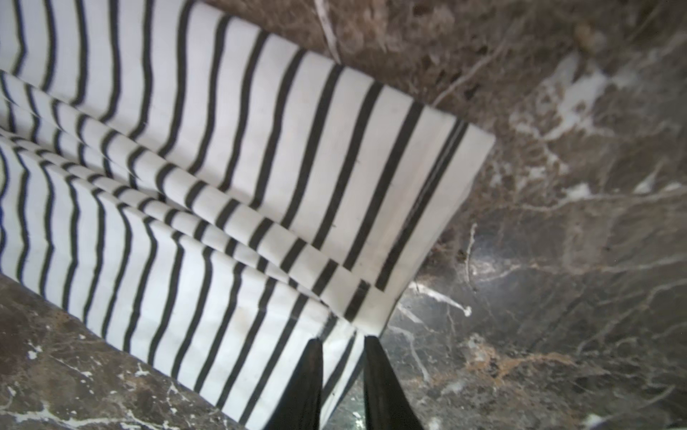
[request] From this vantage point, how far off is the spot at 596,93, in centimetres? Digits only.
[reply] 9.3
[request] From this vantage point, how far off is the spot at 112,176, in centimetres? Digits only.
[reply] 13.4
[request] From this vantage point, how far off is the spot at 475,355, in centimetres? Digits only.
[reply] 12.6
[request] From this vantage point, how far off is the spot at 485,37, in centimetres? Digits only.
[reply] 9.5
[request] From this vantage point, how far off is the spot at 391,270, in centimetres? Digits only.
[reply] 11.9
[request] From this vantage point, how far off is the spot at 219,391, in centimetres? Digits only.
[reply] 16.3
